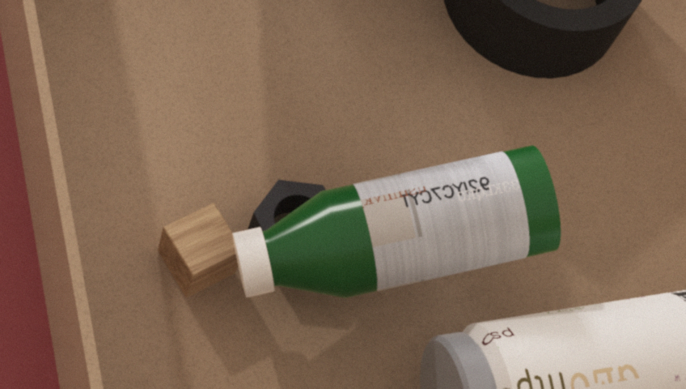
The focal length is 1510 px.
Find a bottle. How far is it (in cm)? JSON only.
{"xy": [408, 228], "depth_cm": 67.3}
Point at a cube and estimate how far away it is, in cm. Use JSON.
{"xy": [198, 250], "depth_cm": 69.9}
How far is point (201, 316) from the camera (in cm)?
71.5
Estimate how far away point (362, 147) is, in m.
0.77
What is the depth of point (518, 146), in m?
0.79
